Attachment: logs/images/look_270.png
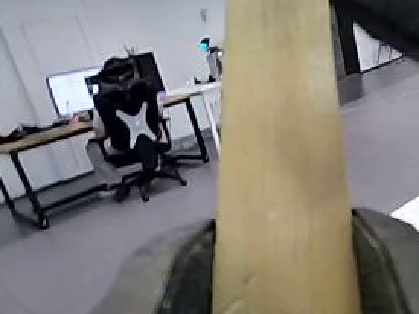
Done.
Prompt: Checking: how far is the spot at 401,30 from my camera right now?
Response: ~13 centimeters.

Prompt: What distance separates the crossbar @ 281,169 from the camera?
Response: ~9 centimeters.

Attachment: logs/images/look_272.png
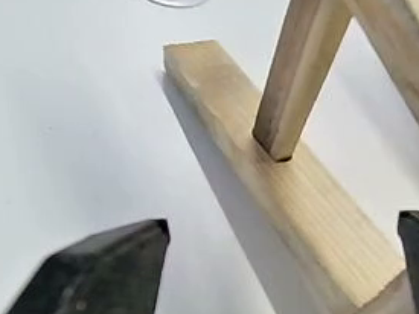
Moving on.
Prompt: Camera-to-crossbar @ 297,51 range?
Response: ~19 centimeters.

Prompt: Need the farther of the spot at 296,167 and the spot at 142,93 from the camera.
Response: The spot at 142,93.

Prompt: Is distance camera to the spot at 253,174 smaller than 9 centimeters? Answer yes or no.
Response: No.

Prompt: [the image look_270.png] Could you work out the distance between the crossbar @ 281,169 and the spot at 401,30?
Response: ~6 centimeters.

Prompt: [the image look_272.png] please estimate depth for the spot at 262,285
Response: ~20 centimeters.

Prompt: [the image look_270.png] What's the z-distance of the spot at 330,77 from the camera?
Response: ~11 centimeters.

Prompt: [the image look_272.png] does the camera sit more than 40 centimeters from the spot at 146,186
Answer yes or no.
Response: No.

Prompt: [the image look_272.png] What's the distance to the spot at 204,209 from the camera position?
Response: ~22 centimeters.

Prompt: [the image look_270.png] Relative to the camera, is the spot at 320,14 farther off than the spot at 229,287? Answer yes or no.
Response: Yes.

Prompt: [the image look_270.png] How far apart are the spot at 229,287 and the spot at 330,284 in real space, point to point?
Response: ~2 centimeters.

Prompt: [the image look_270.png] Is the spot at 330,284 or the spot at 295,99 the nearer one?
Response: The spot at 330,284.

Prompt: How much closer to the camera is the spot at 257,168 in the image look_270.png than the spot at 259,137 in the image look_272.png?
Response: 13 centimeters.

